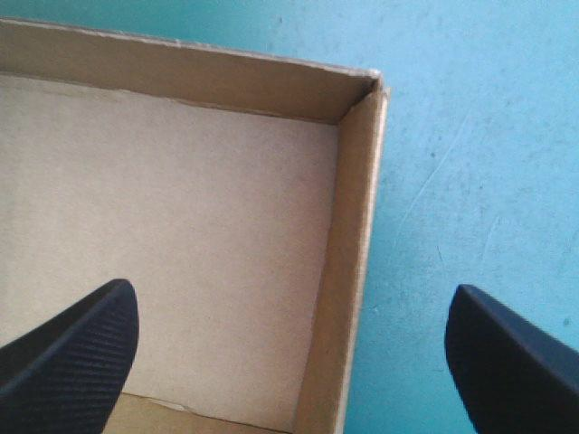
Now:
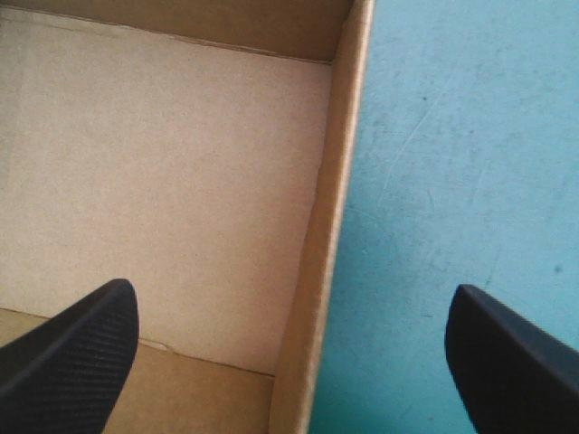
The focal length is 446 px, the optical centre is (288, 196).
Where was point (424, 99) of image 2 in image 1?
[432, 155]
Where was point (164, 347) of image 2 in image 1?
[182, 408]
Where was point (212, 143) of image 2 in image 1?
[219, 206]
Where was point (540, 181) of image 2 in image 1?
[550, 236]
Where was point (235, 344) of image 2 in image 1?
[252, 404]
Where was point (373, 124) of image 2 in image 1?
[380, 182]
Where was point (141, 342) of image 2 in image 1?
[160, 404]
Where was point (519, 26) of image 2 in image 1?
[528, 79]
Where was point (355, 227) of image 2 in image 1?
[366, 285]
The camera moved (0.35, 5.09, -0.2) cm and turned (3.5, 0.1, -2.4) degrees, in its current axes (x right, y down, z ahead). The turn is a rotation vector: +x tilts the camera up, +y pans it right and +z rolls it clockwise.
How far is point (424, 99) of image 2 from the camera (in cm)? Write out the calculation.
Match in image 1: (432, 155)
Lens distortion: small
Corrected for the turn = (432, 155) rotated by (-3.5, -0.1, 2.4) degrees = (432, 188)
Parallax in y = 188 - 99 = 89 px
Pixels from centre = 188 - 196 = -8 px
Depth = (focal length × move down - pixels from centre × move ahead) / parallax = (446 × 5.09 - (-8) × (-0.2)) / 89 = (2270.14 - 1.6) / 89 = 2268.54 / 89 = 25.5 cm
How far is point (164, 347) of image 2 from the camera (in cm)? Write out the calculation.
Match in image 1: (182, 408)
Lens distortion: small
Corrected for the turn = (182, 408) rotated by (-3.5, -0.1, 2.4) degrees = (168, 438)
Parallax in y = 438 - 347 = 91 px
Pixels from centre = 438 - 196 = 242 px
Depth = (focal length × move down - pixels from centre × move ahead) / parallax = (446 × 5.09 - 242 × (-0.2)) / 91 = (2270.14 - (-48.4)) / 91 = 2318.54 / 91 = 25.5 cm
